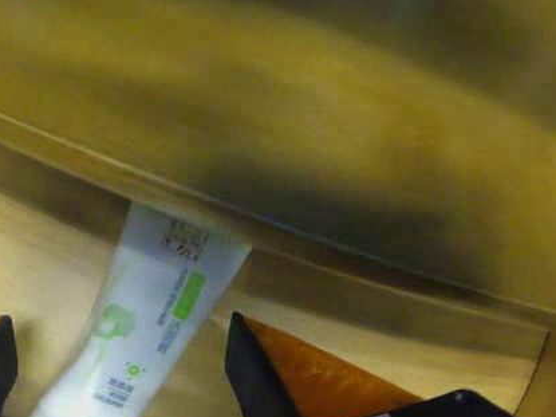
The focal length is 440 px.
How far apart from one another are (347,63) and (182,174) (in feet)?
0.16

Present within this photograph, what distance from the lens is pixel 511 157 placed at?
9.7 centimetres

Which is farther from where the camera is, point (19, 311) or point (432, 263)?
point (19, 311)

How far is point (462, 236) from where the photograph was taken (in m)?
0.08

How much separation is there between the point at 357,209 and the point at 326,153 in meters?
0.01

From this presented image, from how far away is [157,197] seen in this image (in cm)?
7.1

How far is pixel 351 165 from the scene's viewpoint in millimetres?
81

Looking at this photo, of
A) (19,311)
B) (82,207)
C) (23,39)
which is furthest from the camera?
(82,207)

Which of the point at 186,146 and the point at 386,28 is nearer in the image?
the point at 186,146

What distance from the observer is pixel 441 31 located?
10.7 centimetres

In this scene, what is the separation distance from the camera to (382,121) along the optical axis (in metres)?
0.09

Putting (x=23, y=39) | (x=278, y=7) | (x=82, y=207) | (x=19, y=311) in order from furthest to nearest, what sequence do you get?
(x=82, y=207)
(x=19, y=311)
(x=278, y=7)
(x=23, y=39)

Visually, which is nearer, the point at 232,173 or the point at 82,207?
the point at 232,173

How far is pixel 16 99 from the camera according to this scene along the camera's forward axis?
0.07 m

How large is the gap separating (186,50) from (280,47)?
20 millimetres

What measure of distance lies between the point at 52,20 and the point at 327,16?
0.207 feet

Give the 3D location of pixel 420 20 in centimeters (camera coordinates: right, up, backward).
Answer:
(4.3, 5.5, -10.6)

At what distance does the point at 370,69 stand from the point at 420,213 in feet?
0.12

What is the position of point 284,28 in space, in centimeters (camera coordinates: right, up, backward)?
(0.4, 4.4, -9.0)

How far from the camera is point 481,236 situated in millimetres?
85

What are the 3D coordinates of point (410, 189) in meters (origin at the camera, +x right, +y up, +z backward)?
(0.026, 0.003, -0.083)

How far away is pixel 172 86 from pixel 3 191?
0.430 feet

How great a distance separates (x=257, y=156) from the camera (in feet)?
0.25
